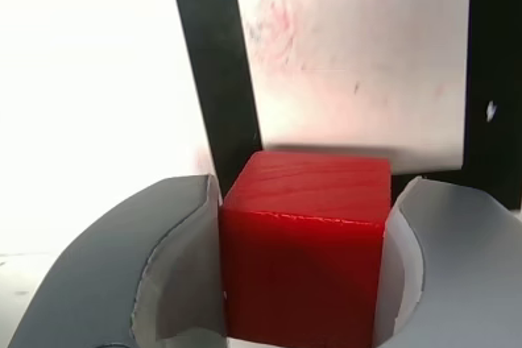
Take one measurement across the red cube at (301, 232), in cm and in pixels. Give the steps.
Actual size ≈ 5.5 cm
Endpoints: (286, 347), (313, 153)
Size in pixels = sqrt((313 - 286)^2 + (347 - 153)^2) = 196 px
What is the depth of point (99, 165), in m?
0.186
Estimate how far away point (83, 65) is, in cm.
16.7
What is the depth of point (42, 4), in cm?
15.9
